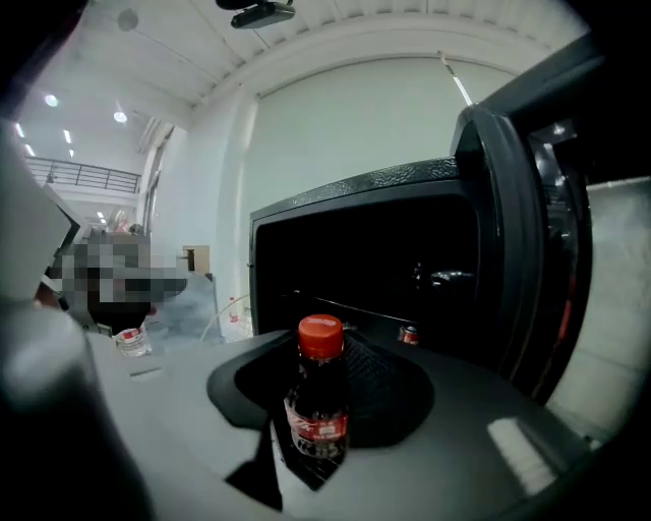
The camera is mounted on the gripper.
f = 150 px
### Find the distance between point <357, 134> and the camera. [m] Format: JSON
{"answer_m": 0.747}

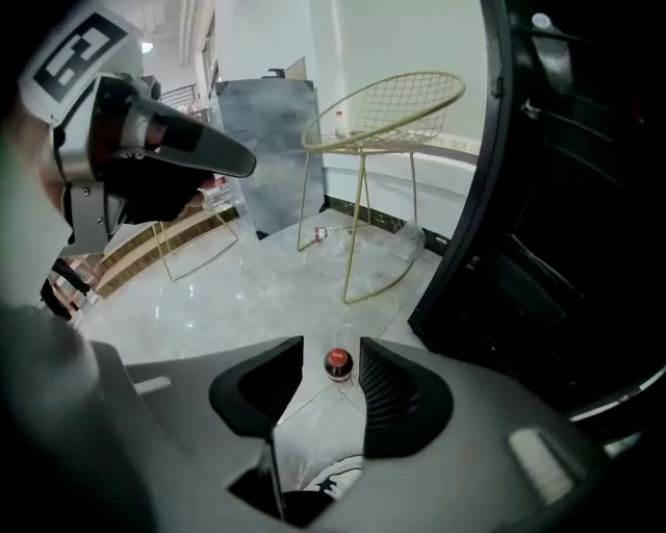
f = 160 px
### Find the distance between the bottle seen at <337, 362> and the camera. [m] Format: JSON
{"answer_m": 0.253}

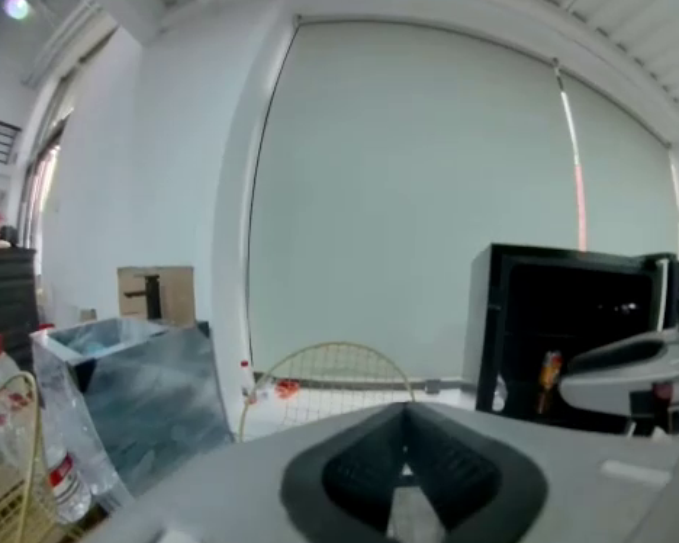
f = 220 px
### Find the distance between the orange can seen at <550, 376> and the camera. [m] Format: JSON
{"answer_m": 0.400}

